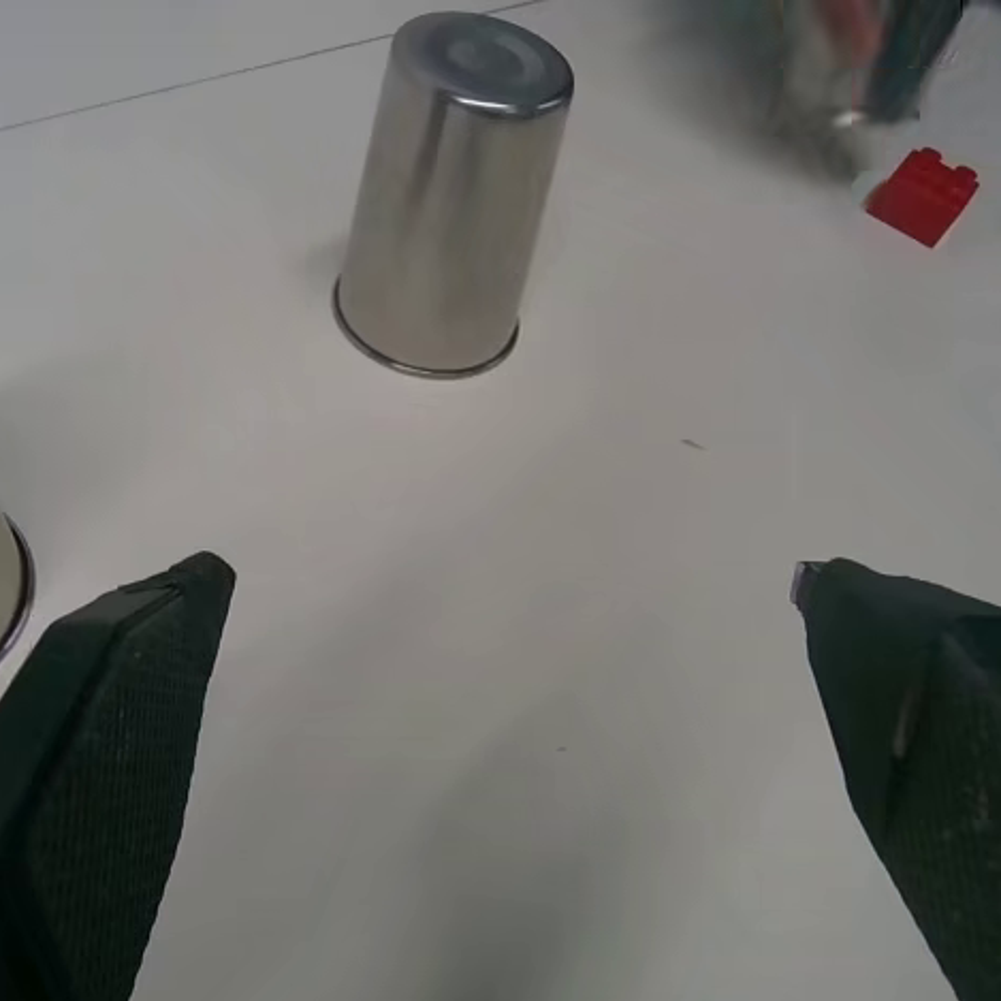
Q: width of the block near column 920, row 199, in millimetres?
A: about 32 mm
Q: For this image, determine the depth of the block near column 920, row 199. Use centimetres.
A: about 34.6 cm
